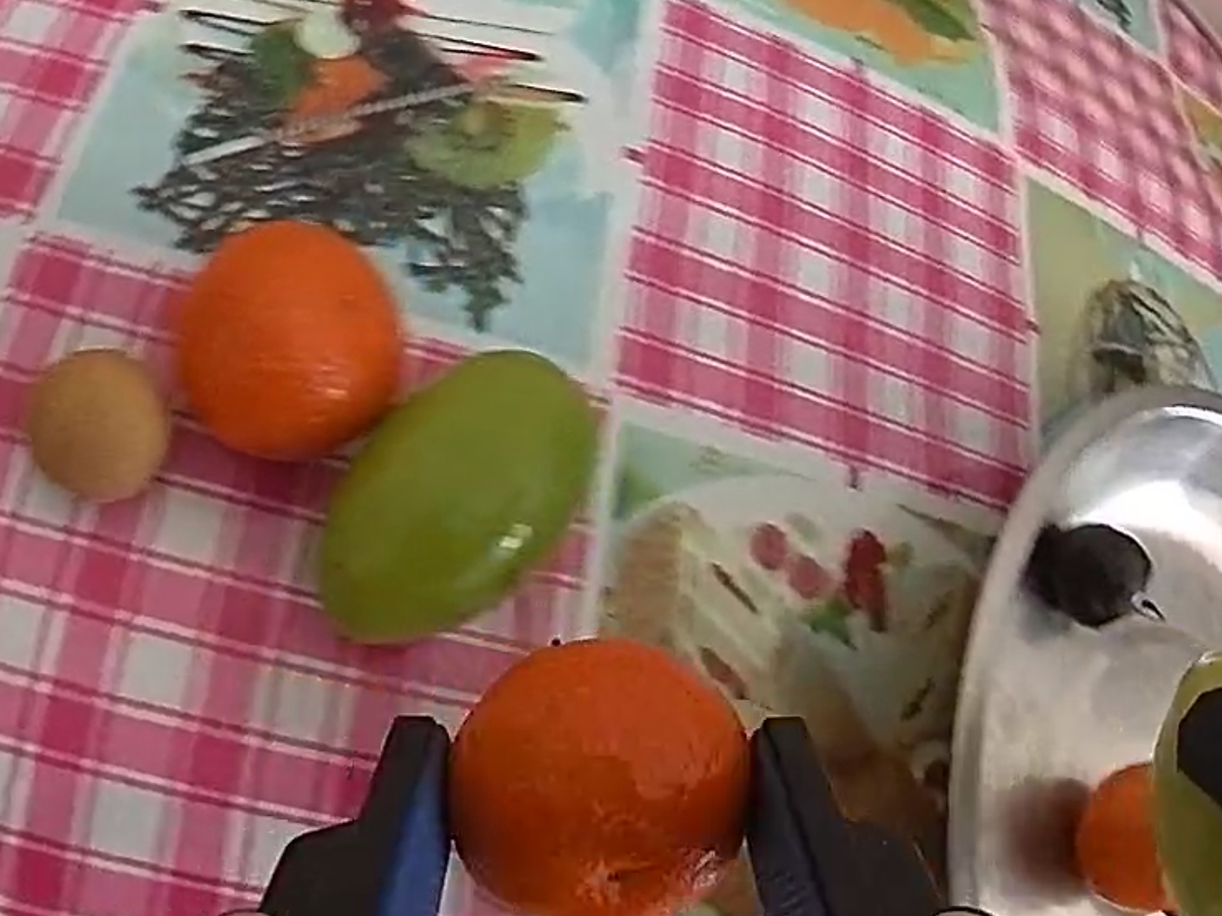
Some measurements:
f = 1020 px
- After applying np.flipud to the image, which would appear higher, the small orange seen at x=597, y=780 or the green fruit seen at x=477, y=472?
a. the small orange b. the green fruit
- a
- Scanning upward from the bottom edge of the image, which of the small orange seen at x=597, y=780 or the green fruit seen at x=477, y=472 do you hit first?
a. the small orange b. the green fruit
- a
